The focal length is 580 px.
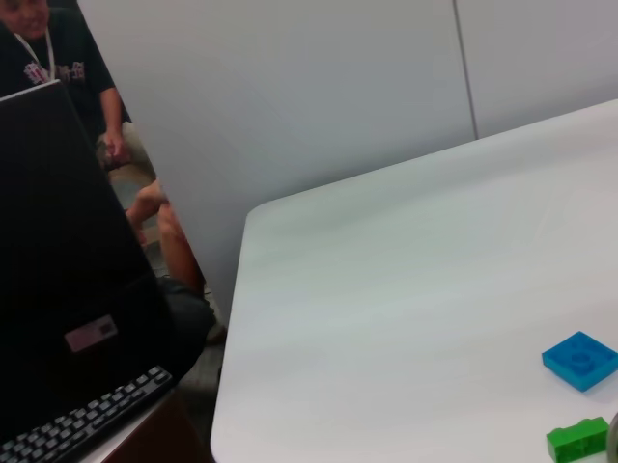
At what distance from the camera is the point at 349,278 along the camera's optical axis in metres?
0.523

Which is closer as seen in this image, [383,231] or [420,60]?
[383,231]

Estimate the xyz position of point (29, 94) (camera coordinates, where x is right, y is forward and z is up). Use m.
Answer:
(-0.239, 0.494, 0.117)

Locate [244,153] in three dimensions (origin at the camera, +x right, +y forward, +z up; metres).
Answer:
(-0.085, 0.705, 0.096)

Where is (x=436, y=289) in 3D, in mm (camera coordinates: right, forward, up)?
(98, 472, -45)

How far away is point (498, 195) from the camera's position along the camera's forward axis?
1.871 feet

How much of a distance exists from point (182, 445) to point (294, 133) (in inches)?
17.63

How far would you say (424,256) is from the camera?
518 millimetres

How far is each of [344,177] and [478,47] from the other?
0.214 m

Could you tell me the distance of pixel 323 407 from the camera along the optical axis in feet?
1.309

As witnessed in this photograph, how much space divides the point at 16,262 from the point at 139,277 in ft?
0.391

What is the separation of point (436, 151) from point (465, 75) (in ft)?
0.313

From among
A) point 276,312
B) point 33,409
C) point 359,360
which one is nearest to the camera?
point 359,360

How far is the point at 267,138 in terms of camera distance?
69.8 centimetres

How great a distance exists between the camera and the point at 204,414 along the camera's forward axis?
1421 millimetres

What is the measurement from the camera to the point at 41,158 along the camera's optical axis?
52.4cm

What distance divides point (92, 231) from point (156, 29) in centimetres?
23.0

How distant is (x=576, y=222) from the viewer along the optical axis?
49.5cm

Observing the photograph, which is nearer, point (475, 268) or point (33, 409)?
point (475, 268)

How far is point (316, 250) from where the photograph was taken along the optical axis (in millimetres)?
586

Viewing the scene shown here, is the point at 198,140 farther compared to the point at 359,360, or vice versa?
the point at 198,140

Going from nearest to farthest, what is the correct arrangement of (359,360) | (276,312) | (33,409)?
1. (359,360)
2. (276,312)
3. (33,409)

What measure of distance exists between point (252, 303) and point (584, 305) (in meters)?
0.275
